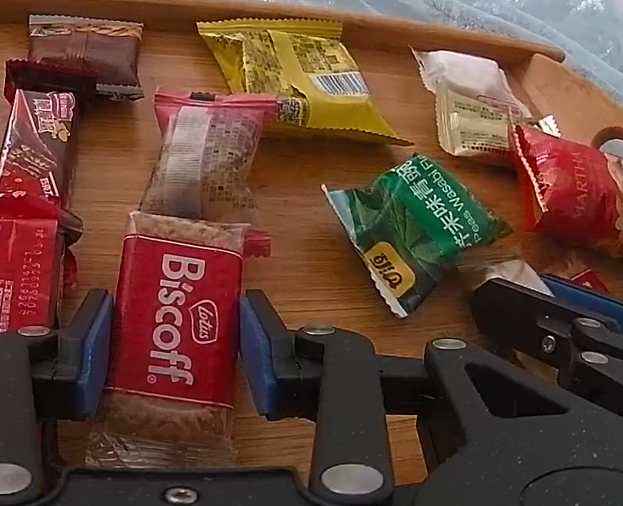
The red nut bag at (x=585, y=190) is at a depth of 9 in.
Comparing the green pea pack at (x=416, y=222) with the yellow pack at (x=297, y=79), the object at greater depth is the yellow pack.
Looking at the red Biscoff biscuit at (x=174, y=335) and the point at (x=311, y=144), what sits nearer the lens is the red Biscoff biscuit at (x=174, y=335).
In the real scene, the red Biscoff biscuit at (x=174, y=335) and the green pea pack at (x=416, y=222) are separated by 4 in, point to point.
